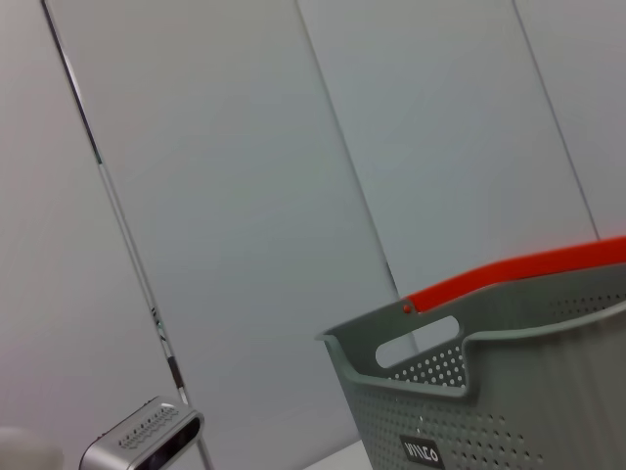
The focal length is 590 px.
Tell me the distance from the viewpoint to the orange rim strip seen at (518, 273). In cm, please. 66.7 cm
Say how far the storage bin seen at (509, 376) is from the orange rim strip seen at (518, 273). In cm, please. 35.0 cm
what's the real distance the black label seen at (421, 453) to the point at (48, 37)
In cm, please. 72.2 cm
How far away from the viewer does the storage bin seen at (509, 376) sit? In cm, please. 33.9 cm
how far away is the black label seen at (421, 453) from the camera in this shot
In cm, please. 46.1 cm
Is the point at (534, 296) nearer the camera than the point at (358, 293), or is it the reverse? the point at (534, 296)
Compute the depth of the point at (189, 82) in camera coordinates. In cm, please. 87.6 cm
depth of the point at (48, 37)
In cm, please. 81.8 cm
